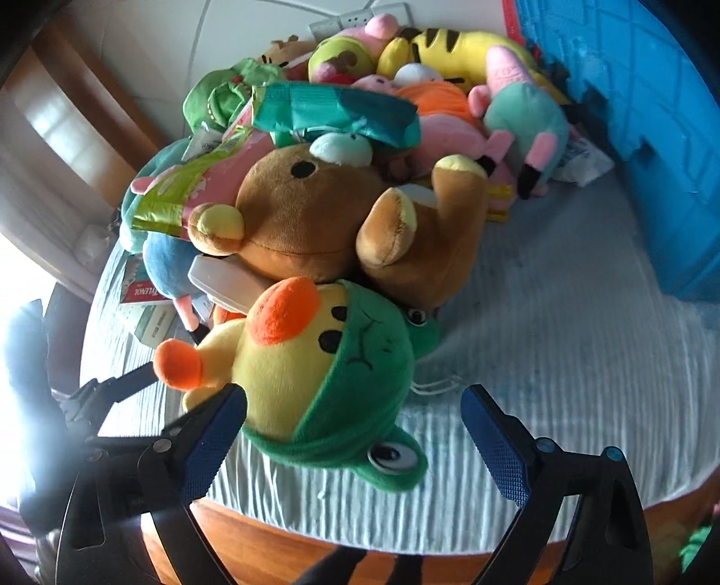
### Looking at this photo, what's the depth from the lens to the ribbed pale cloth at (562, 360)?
That's 0.163 m.

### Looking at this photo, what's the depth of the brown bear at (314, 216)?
That's 0.147 m.

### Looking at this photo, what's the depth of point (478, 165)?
That's 0.129 m.

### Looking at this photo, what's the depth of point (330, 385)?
That's 0.116 m.

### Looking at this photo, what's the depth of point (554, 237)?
That's 0.202 m.

